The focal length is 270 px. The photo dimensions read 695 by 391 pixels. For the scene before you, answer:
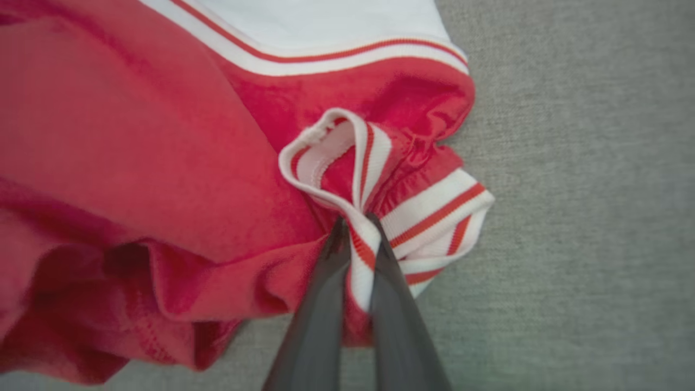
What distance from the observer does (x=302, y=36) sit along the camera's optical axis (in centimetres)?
11.5

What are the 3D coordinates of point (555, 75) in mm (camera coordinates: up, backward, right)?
(44, -95, 77)

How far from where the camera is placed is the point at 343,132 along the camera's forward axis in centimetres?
9.0

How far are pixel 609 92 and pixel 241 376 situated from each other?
0.560ft

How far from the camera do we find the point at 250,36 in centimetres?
11.8

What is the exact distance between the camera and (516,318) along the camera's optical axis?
0.083 meters

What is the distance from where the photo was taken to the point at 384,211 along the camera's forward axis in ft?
0.298

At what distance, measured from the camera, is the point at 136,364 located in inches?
4.39

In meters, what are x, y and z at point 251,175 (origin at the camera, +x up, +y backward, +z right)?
(0.007, -0.097, -0.034)

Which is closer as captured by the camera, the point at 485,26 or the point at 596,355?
the point at 596,355

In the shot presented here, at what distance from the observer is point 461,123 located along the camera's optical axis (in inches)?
3.79

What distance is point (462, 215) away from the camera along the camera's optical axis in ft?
0.287

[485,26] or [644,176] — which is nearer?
[644,176]

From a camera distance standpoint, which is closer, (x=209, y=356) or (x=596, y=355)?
(x=596, y=355)

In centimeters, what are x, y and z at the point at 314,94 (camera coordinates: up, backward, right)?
(3.9, -10.4, -1.3)

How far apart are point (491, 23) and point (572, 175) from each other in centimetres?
6.9

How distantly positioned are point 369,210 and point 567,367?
0.077 metres

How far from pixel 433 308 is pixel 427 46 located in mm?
94

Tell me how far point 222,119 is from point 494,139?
0.331ft

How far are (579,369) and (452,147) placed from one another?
0.080 metres

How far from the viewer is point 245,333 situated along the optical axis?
103 mm
